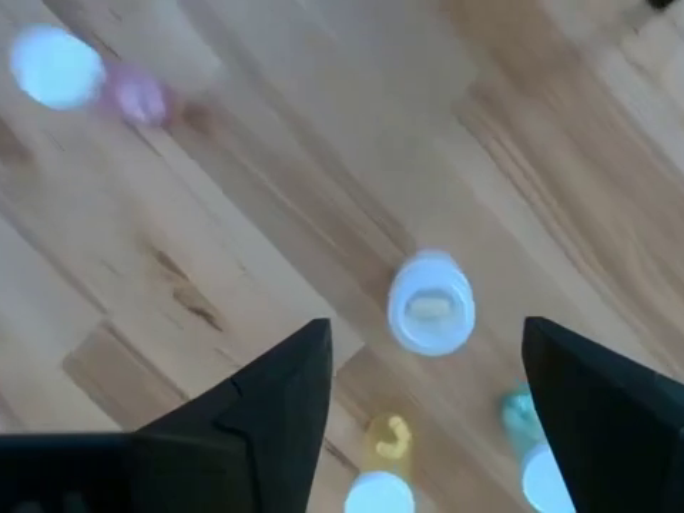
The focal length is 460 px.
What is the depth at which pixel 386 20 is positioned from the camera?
8.34 inches

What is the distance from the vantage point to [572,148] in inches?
8.05

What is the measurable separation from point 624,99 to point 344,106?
13.0 centimetres

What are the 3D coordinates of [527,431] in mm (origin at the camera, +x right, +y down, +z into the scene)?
(84, 79, 200)

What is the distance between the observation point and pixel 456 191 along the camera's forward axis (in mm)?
216

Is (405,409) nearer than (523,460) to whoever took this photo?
No

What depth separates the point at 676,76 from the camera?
0.19 metres

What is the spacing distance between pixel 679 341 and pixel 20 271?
1.105 ft

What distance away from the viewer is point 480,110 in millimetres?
210

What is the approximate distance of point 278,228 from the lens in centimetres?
23.3

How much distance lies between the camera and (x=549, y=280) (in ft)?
0.70

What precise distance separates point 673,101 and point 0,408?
37.9 centimetres

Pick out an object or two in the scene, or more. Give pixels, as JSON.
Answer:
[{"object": "upright white-capped bottle", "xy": [432, 302]}]

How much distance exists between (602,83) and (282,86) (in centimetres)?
14.9

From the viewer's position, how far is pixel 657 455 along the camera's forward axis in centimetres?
5.6

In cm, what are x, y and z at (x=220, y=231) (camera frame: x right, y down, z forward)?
(-6.0, -1.2, 23.9)

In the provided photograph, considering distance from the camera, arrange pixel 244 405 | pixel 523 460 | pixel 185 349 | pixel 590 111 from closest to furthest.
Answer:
pixel 244 405 → pixel 523 460 → pixel 590 111 → pixel 185 349

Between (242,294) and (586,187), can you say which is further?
(242,294)
